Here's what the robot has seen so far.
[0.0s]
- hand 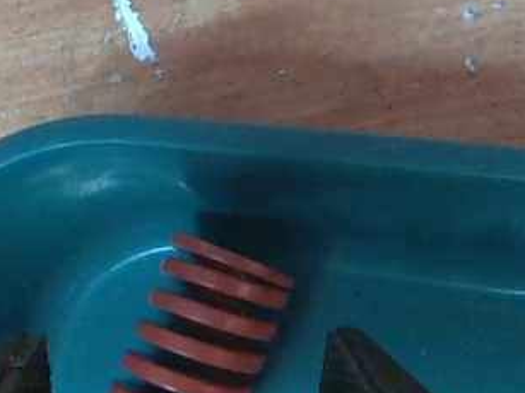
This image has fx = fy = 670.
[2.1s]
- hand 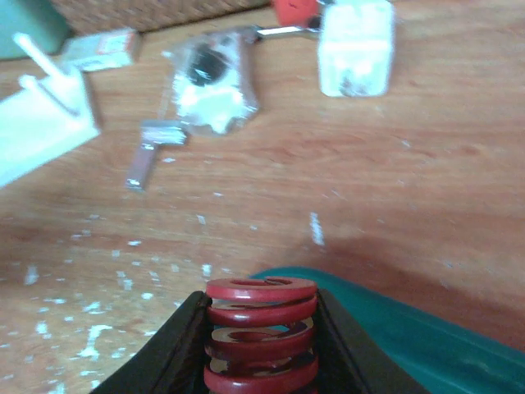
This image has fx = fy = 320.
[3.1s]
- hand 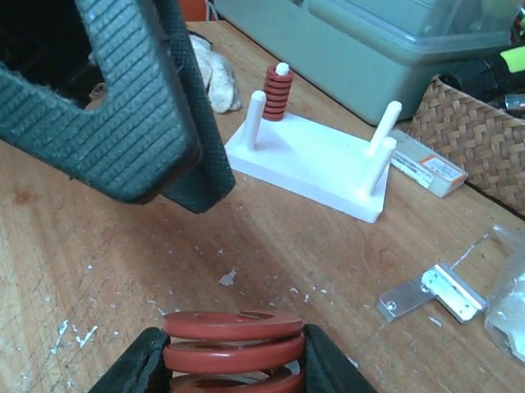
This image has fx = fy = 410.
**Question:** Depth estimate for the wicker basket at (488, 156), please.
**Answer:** 44.4 cm.

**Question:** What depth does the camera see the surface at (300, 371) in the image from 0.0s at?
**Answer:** 16.5 cm.

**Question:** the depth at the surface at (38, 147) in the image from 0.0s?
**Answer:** 11.1 cm.

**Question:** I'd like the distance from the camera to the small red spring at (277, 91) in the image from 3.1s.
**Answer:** 43.6 cm.

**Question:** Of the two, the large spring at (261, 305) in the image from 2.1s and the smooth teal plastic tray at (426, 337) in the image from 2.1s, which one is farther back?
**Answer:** The smooth teal plastic tray.

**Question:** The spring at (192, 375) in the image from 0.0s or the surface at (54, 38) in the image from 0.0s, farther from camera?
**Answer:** The surface at (54, 38) in the image from 0.0s.

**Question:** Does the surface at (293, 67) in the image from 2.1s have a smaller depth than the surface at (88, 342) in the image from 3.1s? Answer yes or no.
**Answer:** No.

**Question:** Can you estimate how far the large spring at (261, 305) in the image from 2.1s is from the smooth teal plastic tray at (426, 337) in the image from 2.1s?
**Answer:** 13.4 cm.

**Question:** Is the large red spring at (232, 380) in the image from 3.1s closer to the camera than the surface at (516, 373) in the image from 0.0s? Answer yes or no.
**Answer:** Yes.

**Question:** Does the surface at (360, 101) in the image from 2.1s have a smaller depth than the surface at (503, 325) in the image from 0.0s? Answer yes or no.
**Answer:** No.

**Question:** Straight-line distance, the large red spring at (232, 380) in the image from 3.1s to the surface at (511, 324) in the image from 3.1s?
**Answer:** 29.8 cm.

